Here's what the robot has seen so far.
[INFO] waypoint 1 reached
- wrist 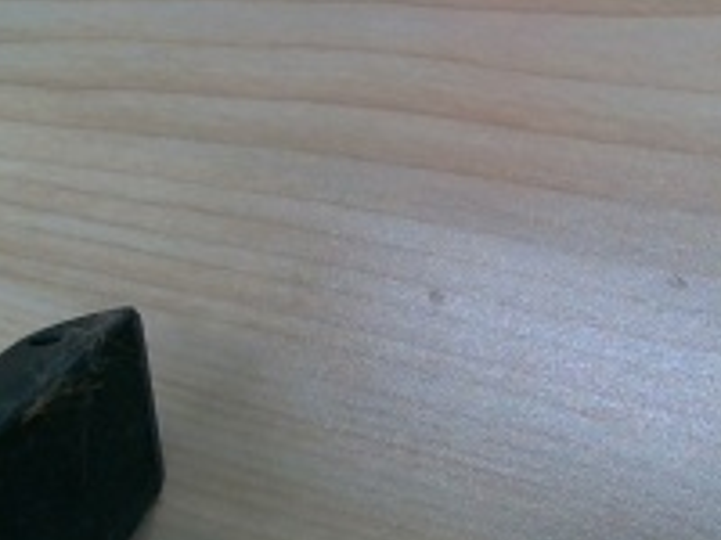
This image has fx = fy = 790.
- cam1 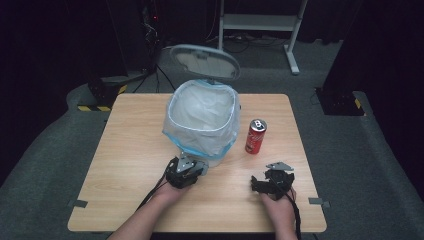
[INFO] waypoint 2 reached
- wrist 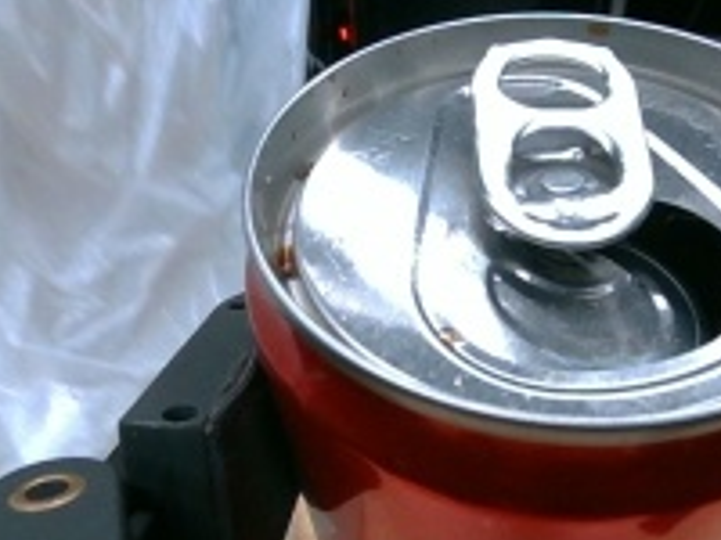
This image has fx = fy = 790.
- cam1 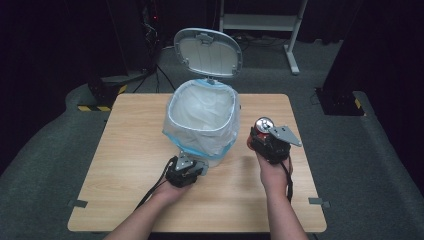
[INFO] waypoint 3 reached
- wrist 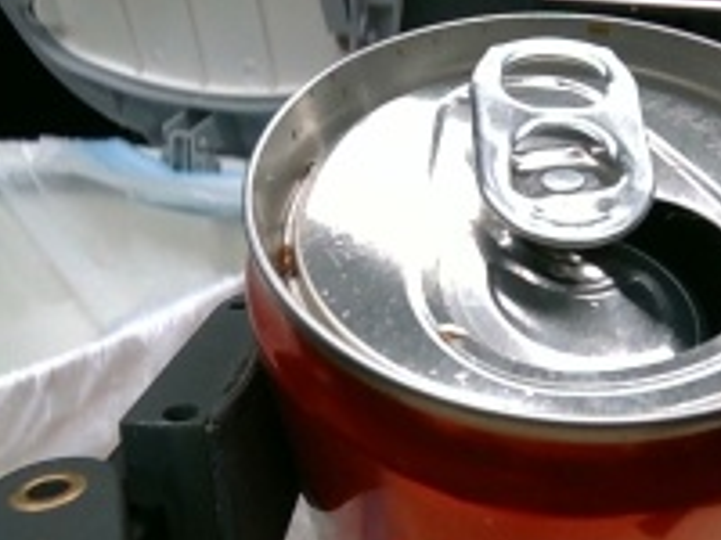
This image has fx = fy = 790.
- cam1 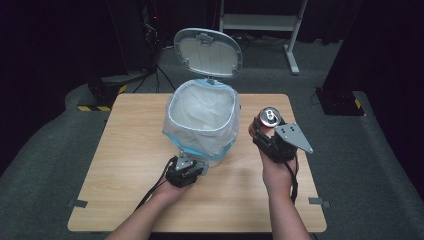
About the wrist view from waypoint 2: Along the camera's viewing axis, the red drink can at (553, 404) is 6 centimetres out.
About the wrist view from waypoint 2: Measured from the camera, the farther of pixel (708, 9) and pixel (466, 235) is pixel (708, 9).
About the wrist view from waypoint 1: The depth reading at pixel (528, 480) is 9 centimetres.
